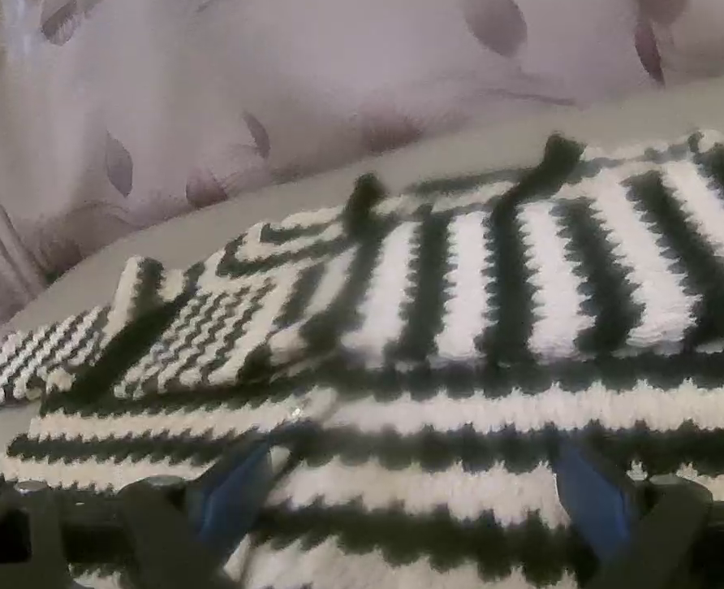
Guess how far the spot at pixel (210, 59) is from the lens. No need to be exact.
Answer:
Estimated at 60 cm.
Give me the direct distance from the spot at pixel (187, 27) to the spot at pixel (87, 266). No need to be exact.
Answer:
36 cm
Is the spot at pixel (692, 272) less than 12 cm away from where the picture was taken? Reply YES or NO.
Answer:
NO
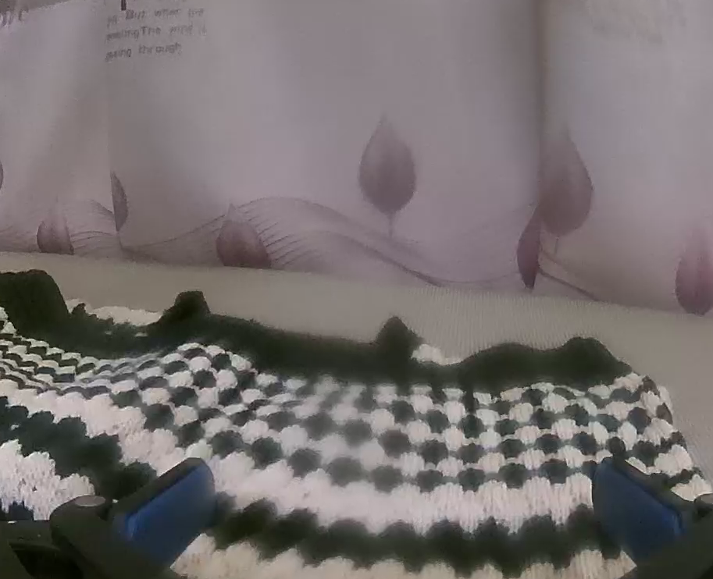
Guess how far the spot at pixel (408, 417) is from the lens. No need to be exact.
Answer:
Estimated at 24 cm.
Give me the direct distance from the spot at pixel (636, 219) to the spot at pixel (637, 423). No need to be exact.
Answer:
29 cm
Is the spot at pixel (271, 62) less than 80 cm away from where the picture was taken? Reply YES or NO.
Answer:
YES
